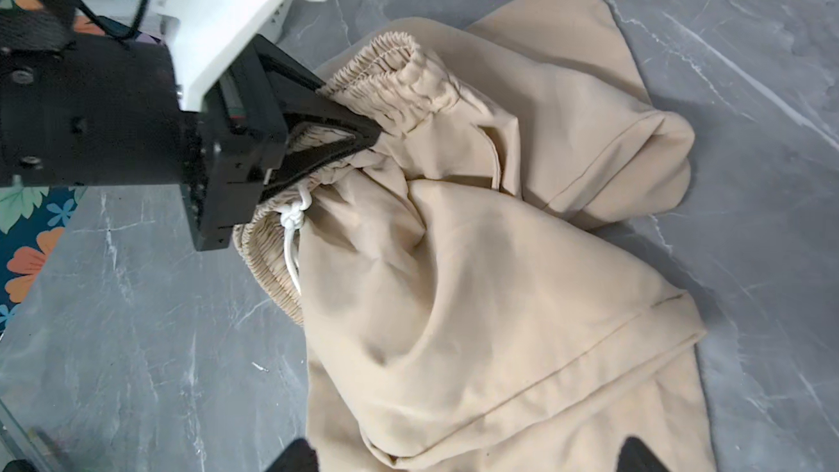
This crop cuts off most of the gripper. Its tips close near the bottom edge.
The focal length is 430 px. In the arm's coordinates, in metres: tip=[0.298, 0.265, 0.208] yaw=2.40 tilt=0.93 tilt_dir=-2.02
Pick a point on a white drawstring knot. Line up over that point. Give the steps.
White drawstring knot: at (293, 219)
Spot straight below the gripper: (571, 426)
Error right in the image ≈ -0.142 m
Error up in the image ≈ 0.110 m
Image right, in the arm's axes = (cos(yaw), sin(yaw)) = (cos(2.40), sin(2.40)) = (-0.737, 0.675)
Image up, in the arm's axes = (-sin(yaw), cos(yaw)) = (-0.675, -0.737)
Move = error right × image right + error up × image up = -0.142 × (-0.737, 0.675) + 0.110 × (-0.675, -0.737) = (0.030, -0.177) m
New position = tip + move = (0.298, 0.265) + (0.030, -0.177) = (0.328, 0.088) m
Distance to move = √(0.030² + (-0.177)²) = 0.180 m
Lined up already (within 0.02 m)? 0.180 ≥ 0.02, so no
